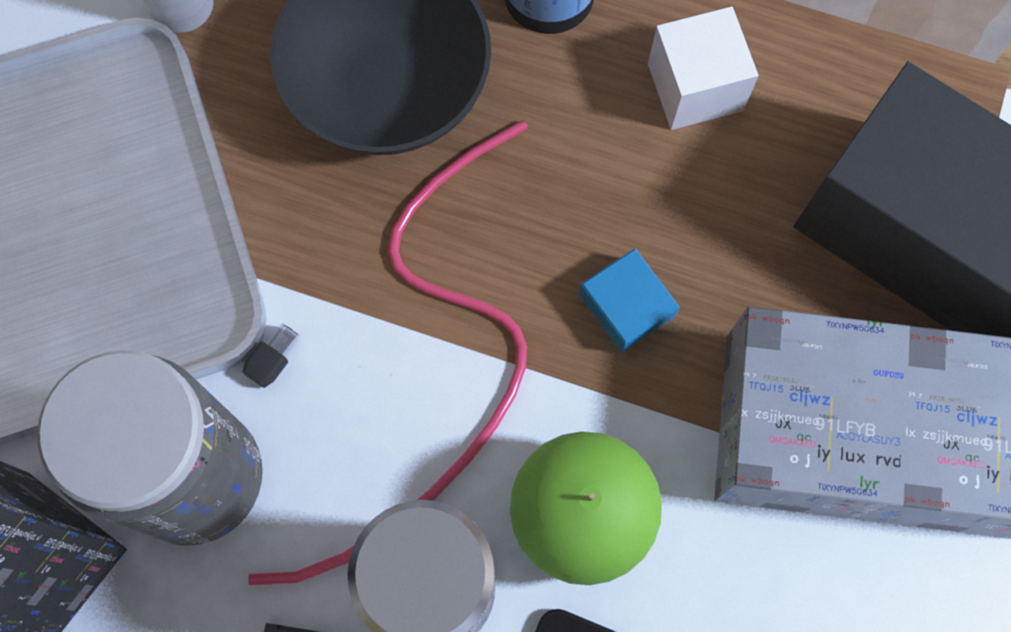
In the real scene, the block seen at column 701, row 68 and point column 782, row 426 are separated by 0.213 m, point to point.
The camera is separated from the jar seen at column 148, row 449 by 0.539 m.
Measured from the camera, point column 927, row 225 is 0.639 m away.
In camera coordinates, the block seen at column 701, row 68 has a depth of 0.700 m.
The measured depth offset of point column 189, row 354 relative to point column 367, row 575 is 0.150 m.
